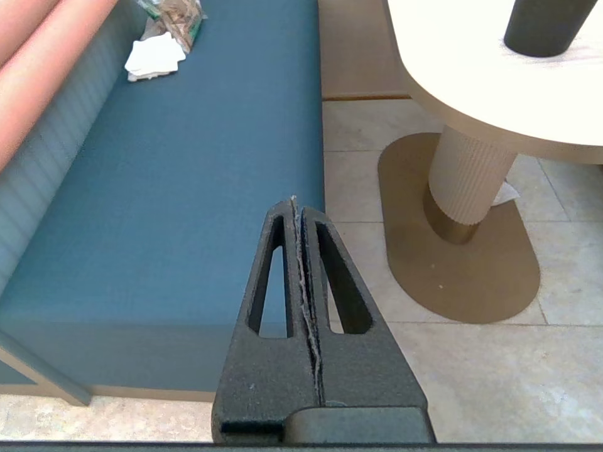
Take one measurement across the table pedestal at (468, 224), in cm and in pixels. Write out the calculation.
Physical span ≈ 39.5 cm
Edge pixels: (386, 242), (518, 214)
Apparent span = √((518 − 386)² + (242 − 214)²) = 135 px
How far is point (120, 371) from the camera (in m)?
0.826
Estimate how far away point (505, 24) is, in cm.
48.3
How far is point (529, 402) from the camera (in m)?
0.863
